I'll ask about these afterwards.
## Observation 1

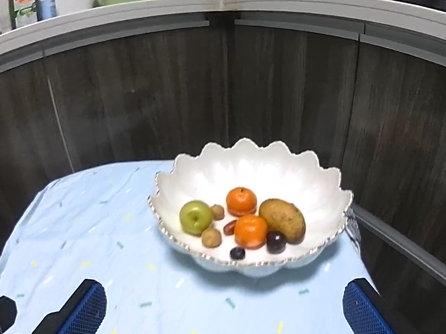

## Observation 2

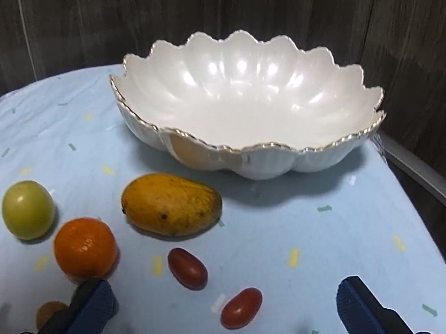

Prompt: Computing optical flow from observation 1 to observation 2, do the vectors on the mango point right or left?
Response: left

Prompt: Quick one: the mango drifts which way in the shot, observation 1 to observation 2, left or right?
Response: left

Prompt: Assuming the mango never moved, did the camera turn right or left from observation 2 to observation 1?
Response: left

